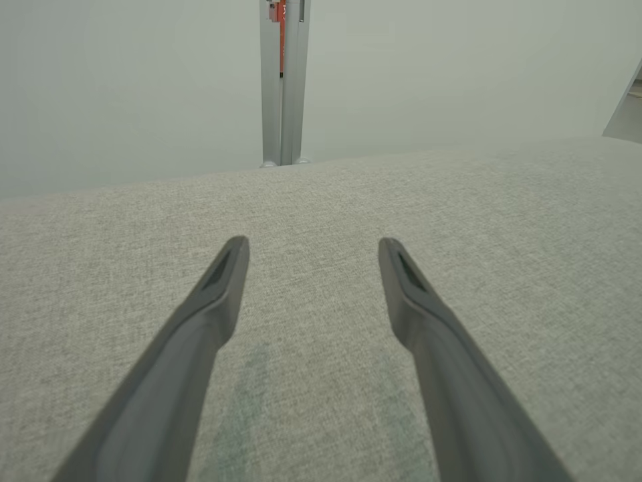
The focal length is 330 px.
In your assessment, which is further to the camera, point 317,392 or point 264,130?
point 264,130

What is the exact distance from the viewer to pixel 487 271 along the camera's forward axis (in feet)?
0.59

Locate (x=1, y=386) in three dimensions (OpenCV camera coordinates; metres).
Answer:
(-0.113, 0.052, 0.106)

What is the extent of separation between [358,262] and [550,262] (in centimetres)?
11.2

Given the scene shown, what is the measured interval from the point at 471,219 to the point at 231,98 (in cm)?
42.8

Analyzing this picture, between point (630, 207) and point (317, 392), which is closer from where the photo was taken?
point (317, 392)

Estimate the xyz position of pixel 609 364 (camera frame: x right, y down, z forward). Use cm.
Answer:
(12.1, 5.2, 13.9)

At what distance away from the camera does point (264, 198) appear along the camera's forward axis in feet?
0.77

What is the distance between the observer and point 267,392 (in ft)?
0.38

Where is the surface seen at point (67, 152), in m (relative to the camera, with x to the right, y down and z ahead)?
(-0.377, -0.131, 0.454)

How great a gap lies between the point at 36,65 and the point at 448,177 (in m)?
0.52

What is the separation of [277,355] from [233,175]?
0.18m

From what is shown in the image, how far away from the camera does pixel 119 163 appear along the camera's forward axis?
49.0 centimetres

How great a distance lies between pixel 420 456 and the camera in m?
0.10

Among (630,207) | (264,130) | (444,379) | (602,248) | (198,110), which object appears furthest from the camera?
(264,130)

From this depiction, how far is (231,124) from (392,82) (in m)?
0.31

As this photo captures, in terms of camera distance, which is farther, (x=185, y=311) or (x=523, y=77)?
(x=523, y=77)

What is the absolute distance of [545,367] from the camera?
0.14 meters

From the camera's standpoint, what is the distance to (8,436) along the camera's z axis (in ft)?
0.31

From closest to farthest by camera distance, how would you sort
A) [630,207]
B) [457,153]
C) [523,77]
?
1. [630,207]
2. [457,153]
3. [523,77]

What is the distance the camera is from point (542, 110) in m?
0.80

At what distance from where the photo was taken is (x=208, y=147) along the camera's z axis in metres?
0.54

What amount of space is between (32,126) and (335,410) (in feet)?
1.81
